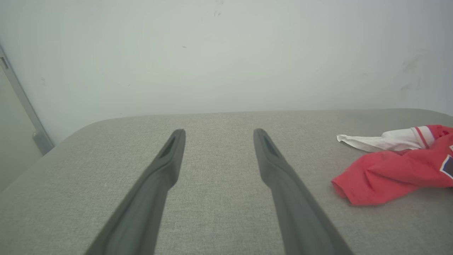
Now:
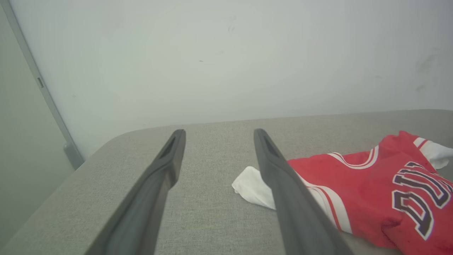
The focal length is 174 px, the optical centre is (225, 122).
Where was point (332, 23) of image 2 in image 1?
[323, 14]
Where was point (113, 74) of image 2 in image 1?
[86, 56]
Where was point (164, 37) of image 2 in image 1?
[143, 17]
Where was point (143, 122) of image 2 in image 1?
[120, 111]
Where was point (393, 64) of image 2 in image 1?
[380, 61]
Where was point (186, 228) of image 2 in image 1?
hidden
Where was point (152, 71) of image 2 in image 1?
[130, 55]
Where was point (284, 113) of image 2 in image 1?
[270, 107]
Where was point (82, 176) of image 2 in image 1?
[41, 168]
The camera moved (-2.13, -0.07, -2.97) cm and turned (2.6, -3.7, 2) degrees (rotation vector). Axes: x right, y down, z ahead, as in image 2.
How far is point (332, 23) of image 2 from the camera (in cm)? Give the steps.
In image 1: (323, 14)
Lens distortion: small
Corrected for the turn = (323, 14) rotated by (-2.6, 3.7, -2) degrees = (332, 17)
Disparity in y = 17 − 23 = -6 px, too small to triangulate
Depth ≈ 54.8 cm
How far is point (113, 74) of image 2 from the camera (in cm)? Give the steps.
In image 1: (86, 56)
Lens distortion: too large to triangulate
Depth ≈ 61.6 cm
